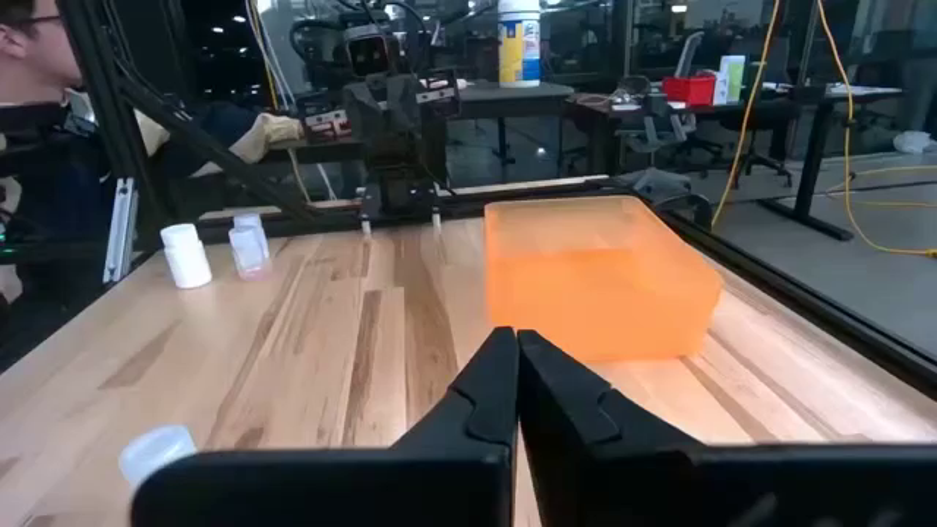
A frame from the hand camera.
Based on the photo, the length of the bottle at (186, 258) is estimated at 3 inches.
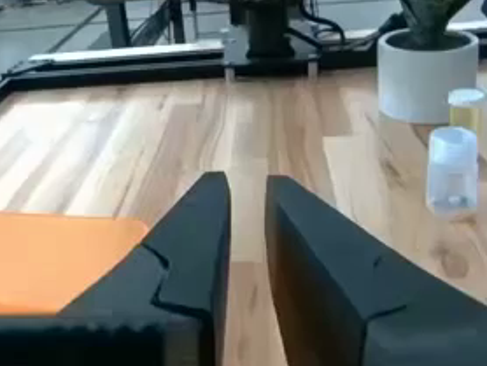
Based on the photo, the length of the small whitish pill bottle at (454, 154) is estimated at 3 inches.
